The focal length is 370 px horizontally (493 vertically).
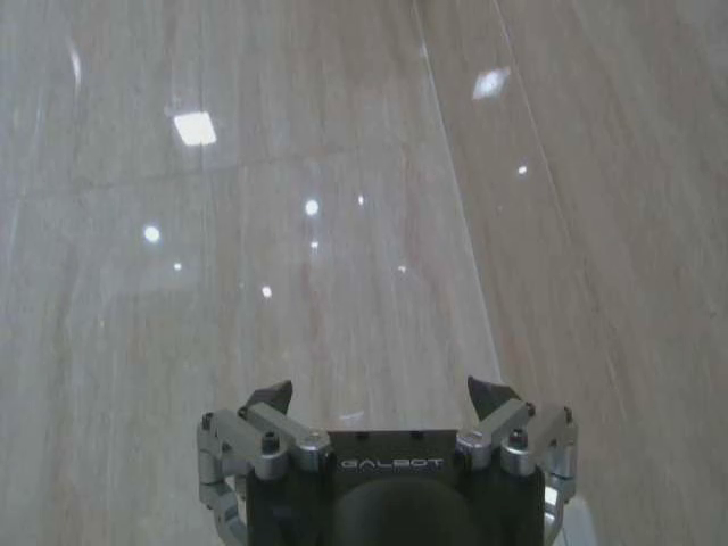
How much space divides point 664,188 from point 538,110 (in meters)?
0.200

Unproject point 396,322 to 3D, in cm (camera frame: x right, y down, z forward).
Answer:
(5.1, 5.4, 62.8)

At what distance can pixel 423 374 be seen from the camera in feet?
1.968

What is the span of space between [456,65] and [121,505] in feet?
2.580

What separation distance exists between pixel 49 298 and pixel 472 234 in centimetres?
74.1

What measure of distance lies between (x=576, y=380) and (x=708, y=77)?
28.4cm

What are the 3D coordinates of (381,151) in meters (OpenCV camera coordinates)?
(0.030, -0.193, 0.737)

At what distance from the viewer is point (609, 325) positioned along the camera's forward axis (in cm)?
39.7

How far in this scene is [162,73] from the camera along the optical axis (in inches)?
29.63

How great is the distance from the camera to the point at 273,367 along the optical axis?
596mm

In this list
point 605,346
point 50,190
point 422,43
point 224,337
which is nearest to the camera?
point 605,346

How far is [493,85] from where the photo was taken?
0.586 m

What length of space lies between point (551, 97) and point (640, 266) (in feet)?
0.635

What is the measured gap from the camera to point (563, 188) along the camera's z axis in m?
0.448

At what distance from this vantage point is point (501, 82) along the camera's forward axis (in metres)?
0.563

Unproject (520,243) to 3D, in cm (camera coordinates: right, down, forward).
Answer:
(23.5, -4.1, 55.9)

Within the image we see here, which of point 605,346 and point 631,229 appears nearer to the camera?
point 631,229

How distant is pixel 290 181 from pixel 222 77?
0.782 feet

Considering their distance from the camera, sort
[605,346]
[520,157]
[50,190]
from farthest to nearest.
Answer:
[50,190] > [520,157] > [605,346]

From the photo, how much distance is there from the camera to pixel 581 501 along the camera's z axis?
412 millimetres

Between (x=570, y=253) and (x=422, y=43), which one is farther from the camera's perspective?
(x=422, y=43)

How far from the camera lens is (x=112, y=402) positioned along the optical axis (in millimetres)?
567
